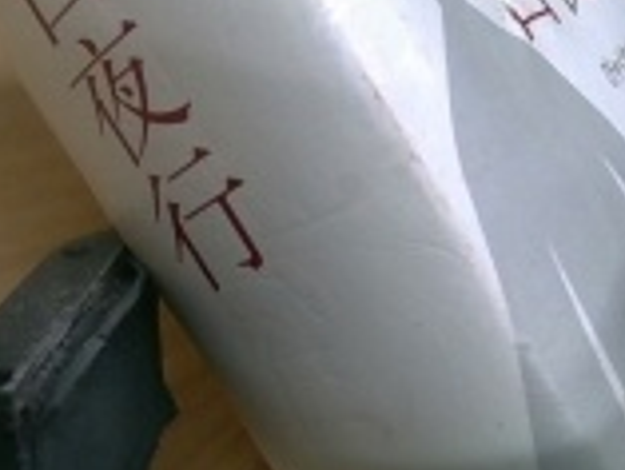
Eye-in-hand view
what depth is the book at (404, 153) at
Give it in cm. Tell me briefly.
Looks like 7.8 cm.

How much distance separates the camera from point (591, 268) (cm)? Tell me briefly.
I'd say 9.2 cm.

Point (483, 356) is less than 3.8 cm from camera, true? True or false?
false

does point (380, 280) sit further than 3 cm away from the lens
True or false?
true

